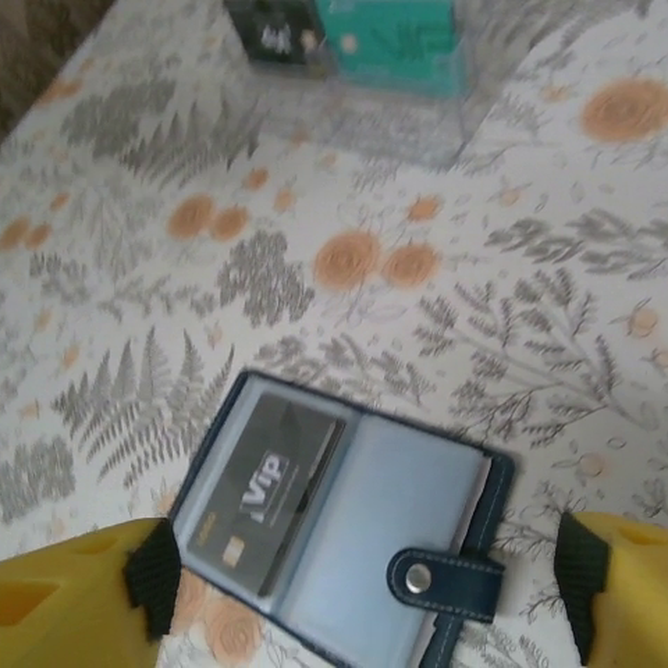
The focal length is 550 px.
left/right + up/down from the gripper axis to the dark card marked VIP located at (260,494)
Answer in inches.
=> 2 left; 4 down
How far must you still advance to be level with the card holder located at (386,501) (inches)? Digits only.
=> 4
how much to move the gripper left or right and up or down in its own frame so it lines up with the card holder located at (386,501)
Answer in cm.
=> 1 right; 9 down
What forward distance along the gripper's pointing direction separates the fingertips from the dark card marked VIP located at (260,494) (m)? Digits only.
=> 0.13
